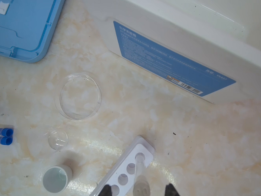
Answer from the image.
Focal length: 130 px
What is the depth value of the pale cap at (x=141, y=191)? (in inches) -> Looks like 4.4 inches.
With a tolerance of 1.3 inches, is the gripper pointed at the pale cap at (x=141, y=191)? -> Yes.
